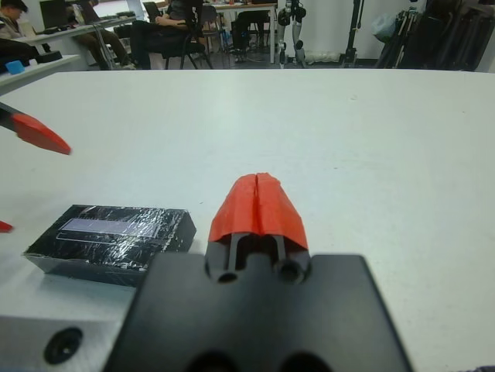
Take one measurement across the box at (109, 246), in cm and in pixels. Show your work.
True span ~ 5.9 cm
Endpoints: (108, 282), (111, 207)
Apparent span = sqrt((111 - 108)**2 + (282 - 207)**2) = 75 px
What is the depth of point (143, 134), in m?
0.35
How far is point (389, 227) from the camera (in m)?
0.19
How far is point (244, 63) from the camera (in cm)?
315.9
